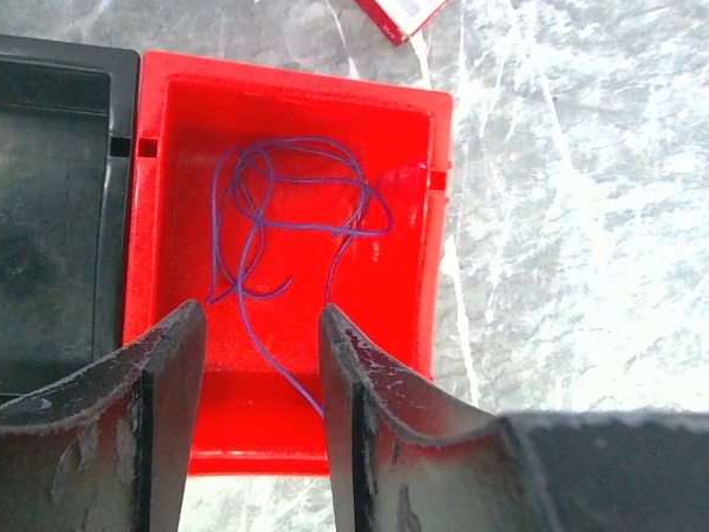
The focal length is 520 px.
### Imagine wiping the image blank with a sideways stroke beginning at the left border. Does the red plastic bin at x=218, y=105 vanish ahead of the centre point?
Yes.

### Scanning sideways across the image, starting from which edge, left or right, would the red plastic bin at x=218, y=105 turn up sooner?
Left.

